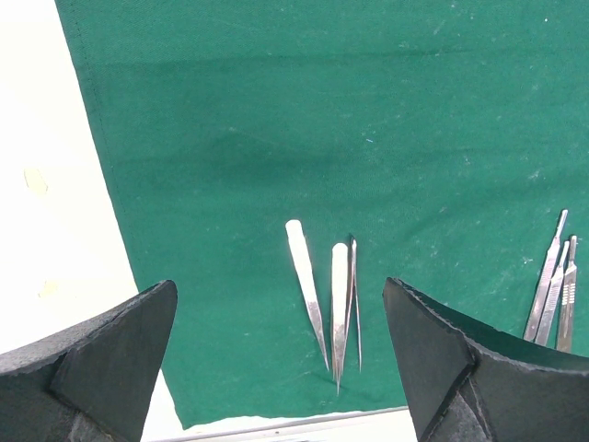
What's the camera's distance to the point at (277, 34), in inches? around 7.6 in
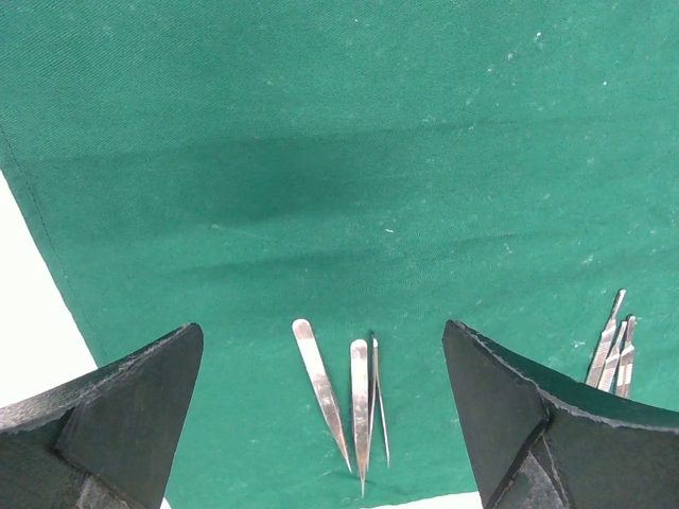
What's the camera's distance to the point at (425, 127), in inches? around 7.2 in
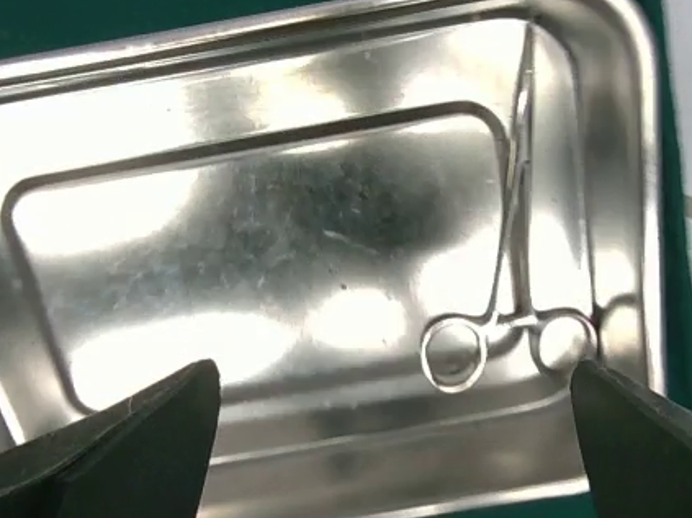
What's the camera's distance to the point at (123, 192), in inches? around 9.0 in
